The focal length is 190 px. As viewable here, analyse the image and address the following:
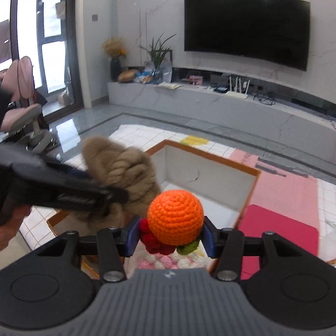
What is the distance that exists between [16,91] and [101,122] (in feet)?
3.208

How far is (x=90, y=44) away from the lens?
6.565 ft

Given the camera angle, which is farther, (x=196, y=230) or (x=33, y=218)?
(x=33, y=218)

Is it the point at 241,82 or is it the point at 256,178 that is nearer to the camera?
the point at 256,178

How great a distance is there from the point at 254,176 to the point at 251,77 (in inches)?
65.95

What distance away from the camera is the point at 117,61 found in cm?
217.3

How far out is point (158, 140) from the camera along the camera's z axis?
26.03 inches

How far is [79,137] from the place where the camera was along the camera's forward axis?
168.2 centimetres

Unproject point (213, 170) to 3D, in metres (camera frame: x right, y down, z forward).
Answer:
(0.090, 0.005, 0.378)

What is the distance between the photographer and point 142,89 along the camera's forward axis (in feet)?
6.774

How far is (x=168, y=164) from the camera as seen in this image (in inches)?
17.65

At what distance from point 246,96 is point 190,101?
553 millimetres

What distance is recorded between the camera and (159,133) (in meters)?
0.704

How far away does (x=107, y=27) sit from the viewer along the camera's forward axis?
79.59 inches

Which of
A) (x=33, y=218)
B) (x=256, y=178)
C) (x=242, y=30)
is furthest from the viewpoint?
(x=242, y=30)

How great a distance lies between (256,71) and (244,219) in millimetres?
1791

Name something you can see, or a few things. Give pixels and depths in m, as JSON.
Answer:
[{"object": "orange crochet ball", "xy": [175, 216], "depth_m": 0.111}]

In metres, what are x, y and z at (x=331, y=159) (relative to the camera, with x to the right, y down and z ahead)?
(1.419, -0.085, 1.249)
